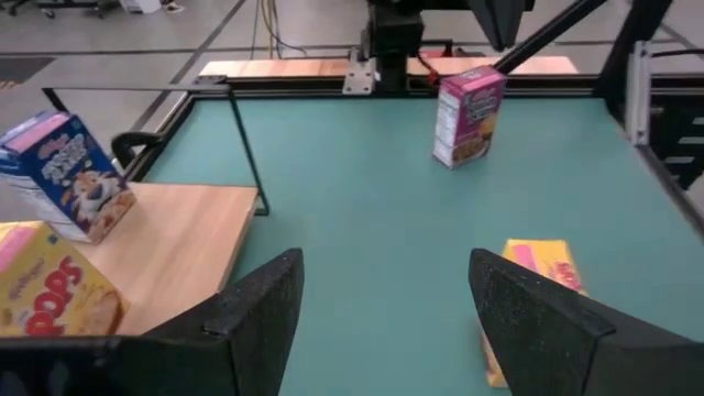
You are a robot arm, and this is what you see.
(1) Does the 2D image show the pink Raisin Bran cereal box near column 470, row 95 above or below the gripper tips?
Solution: Above.
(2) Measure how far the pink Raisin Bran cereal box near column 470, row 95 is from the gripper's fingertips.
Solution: Roughly 37.5cm.
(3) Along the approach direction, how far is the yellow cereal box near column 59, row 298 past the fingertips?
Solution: Roughly 12.1cm.
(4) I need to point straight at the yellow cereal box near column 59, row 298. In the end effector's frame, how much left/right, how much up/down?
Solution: 22.7cm left; 10.0cm down.
